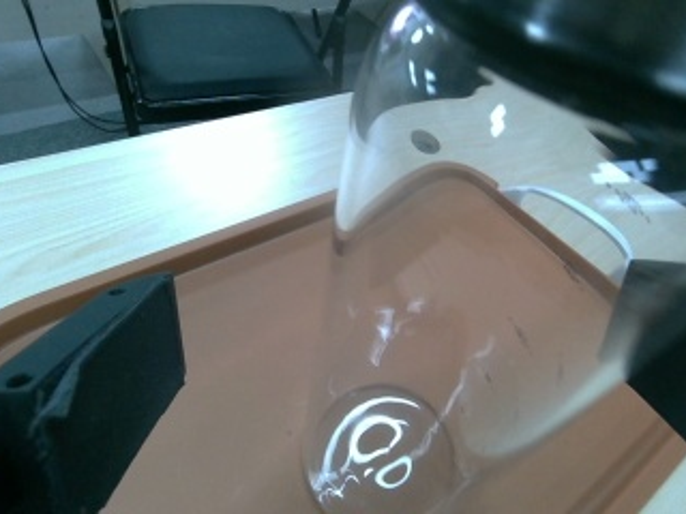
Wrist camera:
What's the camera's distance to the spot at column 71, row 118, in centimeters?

136.6 cm from the camera.

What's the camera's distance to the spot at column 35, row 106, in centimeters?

138.5 cm from the camera.

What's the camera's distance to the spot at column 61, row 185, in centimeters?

34.9 cm from the camera.

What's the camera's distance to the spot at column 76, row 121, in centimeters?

136.2 cm from the camera.

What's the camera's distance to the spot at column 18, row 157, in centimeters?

123.8 cm from the camera.

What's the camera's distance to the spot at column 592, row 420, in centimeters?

18.2 cm from the camera.

